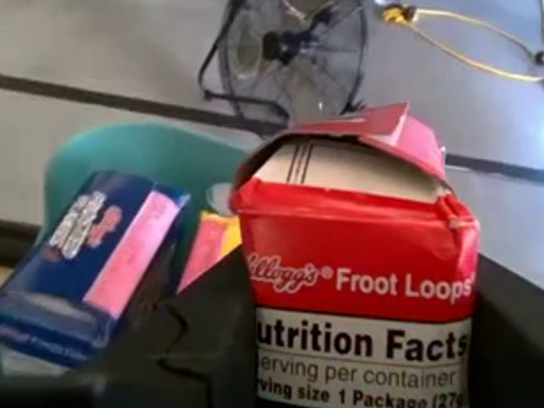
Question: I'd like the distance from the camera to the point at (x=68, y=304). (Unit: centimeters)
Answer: 18.5

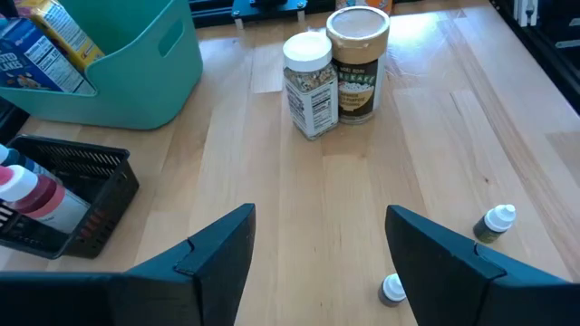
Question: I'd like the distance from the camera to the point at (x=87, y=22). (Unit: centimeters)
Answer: 45.7

